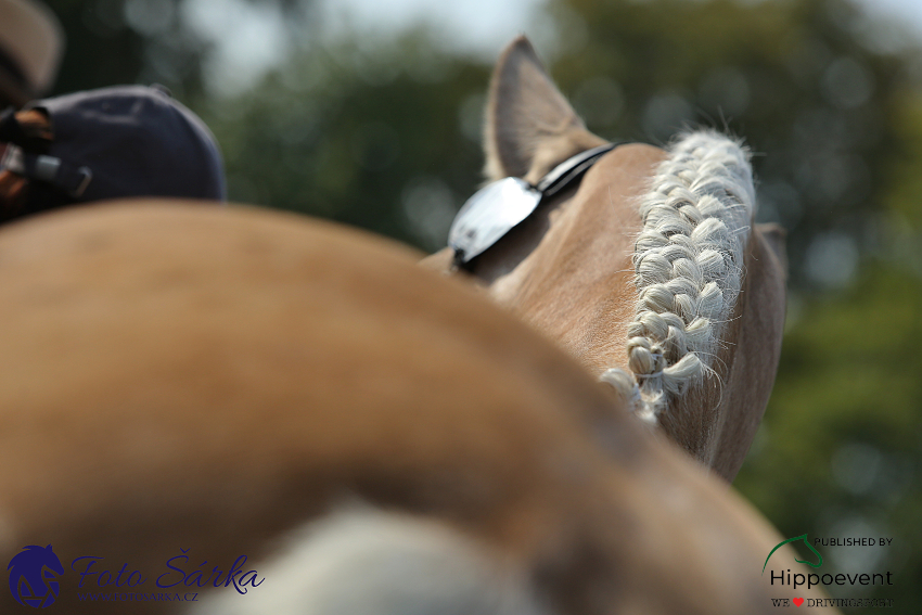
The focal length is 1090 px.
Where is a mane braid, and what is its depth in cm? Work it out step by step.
Location: (686, 267)
Edges: (649, 421), (716, 132)
Span in pixels = sqrt((716 - 649)^2 + (421 - 132)^2) = 297 px
Actual span: about 28.1 cm
Depth = focal length * actual span / span in pixels = 1090 * 28.1 / 297 = 103.1 cm
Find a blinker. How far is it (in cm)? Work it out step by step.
Location: (511, 204)
Edges: (448, 243), (613, 143)
Span in pixels = sqrt((613 - 448)^2 + (243 - 143)^2) = 193 px
Actual span: about 23.5 cm
Depth = focal length * actual span / span in pixels = 1090 * 23.5 / 193 = 132.7 cm
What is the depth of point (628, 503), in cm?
64.4
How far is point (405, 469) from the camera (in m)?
0.63
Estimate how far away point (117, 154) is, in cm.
117.7
